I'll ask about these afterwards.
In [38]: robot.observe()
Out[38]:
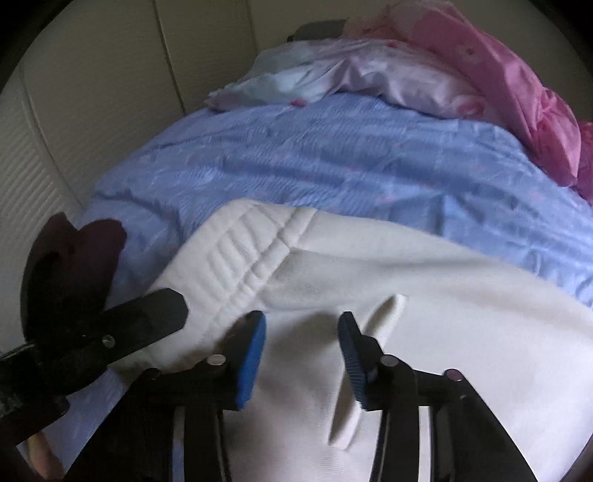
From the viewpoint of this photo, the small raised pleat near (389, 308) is 0.12 m away.
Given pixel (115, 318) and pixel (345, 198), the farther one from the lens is pixel (345, 198).
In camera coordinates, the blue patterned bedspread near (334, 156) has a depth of 0.27 m.
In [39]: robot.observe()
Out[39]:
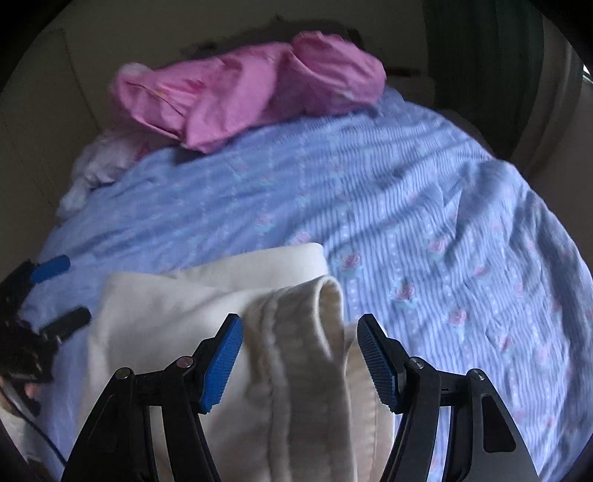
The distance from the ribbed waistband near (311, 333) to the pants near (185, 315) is 0.12 m.
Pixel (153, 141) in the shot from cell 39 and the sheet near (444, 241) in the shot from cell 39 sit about 0.64 m from each other.
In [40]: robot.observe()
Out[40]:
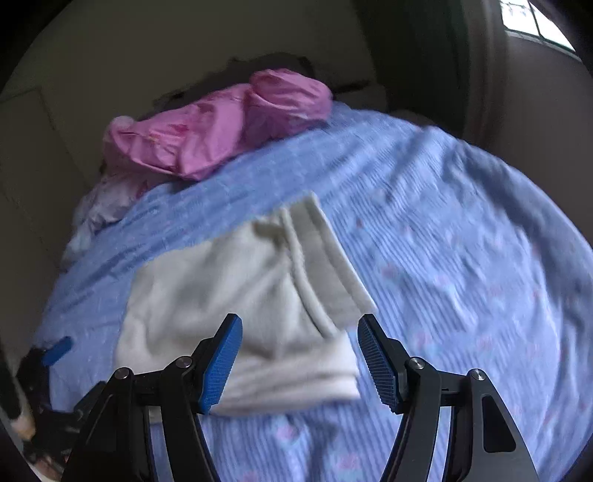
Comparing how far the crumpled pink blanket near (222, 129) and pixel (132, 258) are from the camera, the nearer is pixel (132, 258).
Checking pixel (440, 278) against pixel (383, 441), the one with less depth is pixel (383, 441).
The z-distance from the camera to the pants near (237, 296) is 0.20 m.
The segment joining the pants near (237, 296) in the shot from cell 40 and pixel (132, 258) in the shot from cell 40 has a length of 0.37 m.
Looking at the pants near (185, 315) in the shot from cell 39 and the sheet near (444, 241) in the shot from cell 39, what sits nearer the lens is the pants.
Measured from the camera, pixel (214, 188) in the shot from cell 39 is 0.32 m away.
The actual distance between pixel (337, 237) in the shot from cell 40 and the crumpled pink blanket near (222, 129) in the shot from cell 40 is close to 0.47 m.
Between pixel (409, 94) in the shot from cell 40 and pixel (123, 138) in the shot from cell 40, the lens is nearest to pixel (123, 138) in the shot from cell 40.
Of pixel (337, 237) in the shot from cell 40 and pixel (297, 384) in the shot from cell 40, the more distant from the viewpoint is pixel (337, 237) in the shot from cell 40.
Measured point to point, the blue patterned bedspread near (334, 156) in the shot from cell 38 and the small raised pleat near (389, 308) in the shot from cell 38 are 0.22 m apart.
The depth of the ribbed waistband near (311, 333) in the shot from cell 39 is 0.12 m.
